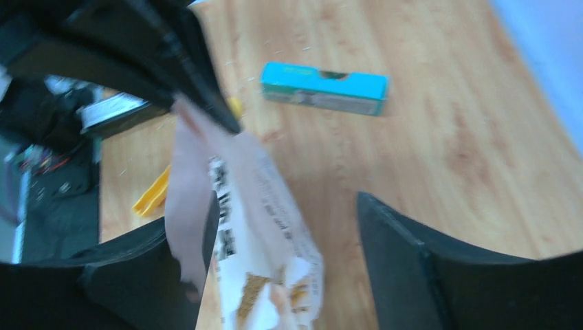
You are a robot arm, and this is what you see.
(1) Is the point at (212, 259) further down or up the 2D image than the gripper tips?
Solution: In the 2D image, the point at (212, 259) appears further down.
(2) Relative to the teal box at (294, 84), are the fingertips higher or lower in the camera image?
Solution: In the camera image, the fingertips appear lower than the teal box at (294, 84).
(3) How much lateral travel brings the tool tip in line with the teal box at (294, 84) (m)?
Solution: I need to move sideways to line up with the teal box, and the move is 0.014 meters to the right.
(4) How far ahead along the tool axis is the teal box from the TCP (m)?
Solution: The remaining forward travel before the fingers are even with the teal box is 0.290 meters.
